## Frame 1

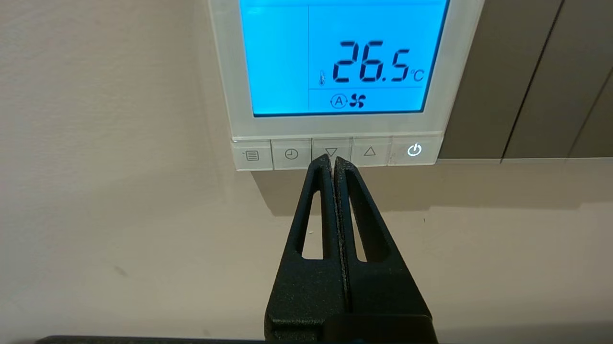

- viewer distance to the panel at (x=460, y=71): 0.110 m
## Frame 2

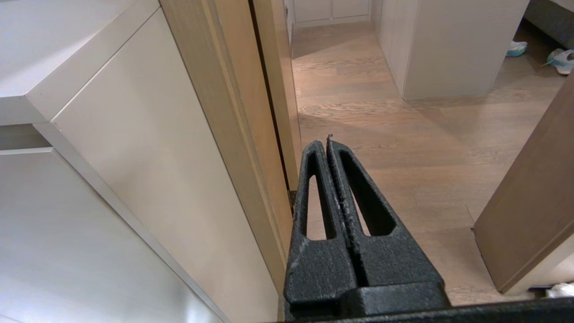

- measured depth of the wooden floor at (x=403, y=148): 1.236 m
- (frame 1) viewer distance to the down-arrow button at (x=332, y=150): 0.129 m
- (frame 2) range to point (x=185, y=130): 0.315 m
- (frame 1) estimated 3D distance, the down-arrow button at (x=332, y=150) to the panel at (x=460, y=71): 0.055 m
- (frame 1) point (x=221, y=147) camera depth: 0.148 m
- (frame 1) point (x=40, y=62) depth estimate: 0.122 m
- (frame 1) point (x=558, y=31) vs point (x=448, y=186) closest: point (x=558, y=31)
